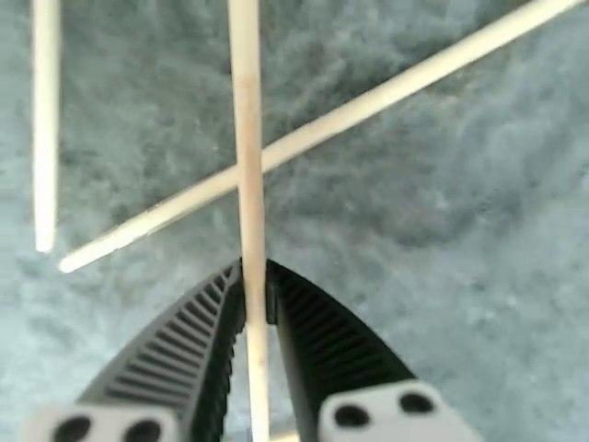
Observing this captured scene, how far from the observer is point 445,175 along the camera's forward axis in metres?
0.123

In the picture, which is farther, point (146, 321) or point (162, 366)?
point (146, 321)

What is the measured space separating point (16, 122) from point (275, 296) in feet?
0.283

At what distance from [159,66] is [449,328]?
0.417 ft

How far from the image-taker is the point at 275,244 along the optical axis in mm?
132

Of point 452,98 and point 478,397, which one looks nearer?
point 452,98

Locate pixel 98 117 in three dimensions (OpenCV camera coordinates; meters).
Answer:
(-0.053, -0.029, 0.115)

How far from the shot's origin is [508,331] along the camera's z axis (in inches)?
5.97

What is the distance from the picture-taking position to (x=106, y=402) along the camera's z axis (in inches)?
3.05

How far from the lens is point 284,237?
13.1 cm

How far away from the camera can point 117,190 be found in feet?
0.407

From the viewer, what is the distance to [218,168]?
4.76 inches

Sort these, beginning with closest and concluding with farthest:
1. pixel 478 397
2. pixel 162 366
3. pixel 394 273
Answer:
pixel 162 366, pixel 394 273, pixel 478 397

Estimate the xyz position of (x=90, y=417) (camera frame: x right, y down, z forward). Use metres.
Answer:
(-0.035, 0.033, 0.071)

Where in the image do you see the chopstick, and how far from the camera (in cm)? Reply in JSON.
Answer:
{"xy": [247, 138], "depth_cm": 11.3}

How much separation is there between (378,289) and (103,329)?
0.320 feet

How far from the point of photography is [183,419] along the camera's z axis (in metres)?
0.075

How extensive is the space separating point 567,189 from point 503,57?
1.85 inches
